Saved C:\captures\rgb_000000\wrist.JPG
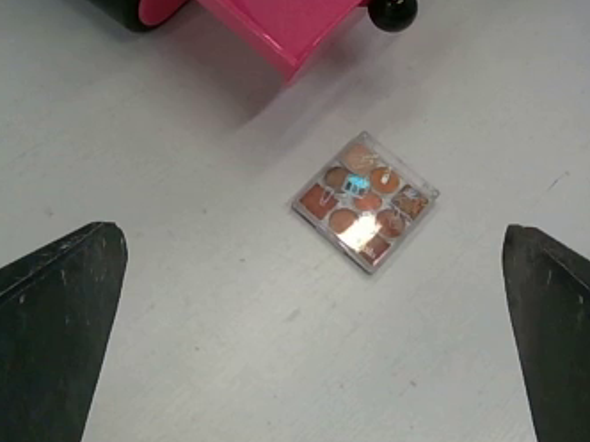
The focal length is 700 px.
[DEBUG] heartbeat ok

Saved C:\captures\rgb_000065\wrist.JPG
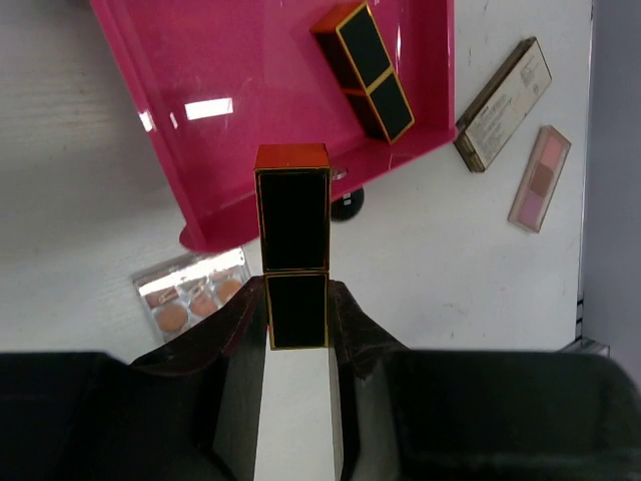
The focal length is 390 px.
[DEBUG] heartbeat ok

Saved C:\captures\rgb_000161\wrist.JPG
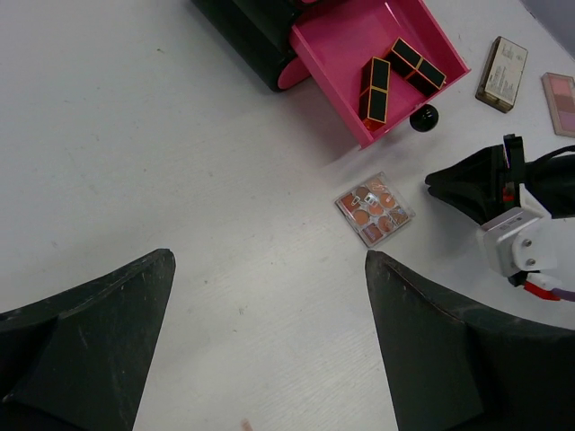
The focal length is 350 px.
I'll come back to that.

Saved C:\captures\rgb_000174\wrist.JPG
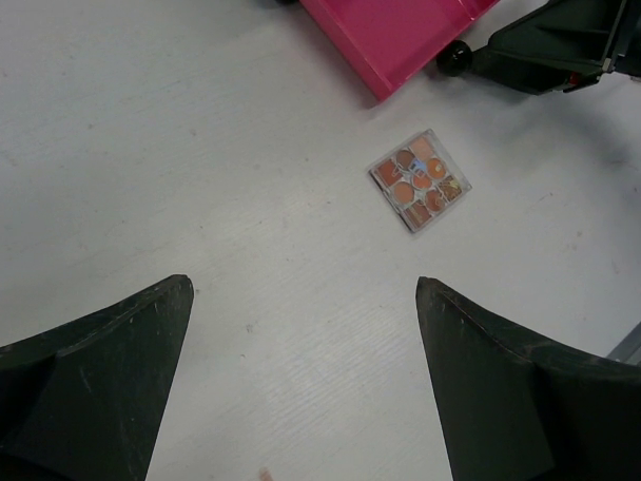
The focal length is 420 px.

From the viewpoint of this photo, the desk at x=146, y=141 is 29.7 cm away.
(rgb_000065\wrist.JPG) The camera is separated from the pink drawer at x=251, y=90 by 19.4 cm.
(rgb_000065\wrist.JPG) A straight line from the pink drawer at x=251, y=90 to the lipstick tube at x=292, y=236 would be 10.3 cm long.
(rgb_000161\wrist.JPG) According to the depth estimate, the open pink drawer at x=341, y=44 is 39.0 cm from the camera.
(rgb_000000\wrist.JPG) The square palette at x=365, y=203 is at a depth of 43.7 cm.
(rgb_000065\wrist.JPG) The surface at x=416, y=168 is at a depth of 33.7 cm.
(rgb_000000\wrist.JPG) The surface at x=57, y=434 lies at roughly 12.3 cm from the camera.
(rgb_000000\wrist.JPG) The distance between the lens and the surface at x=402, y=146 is 46.0 cm.
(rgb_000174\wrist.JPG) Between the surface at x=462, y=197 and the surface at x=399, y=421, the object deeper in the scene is the surface at x=462, y=197.
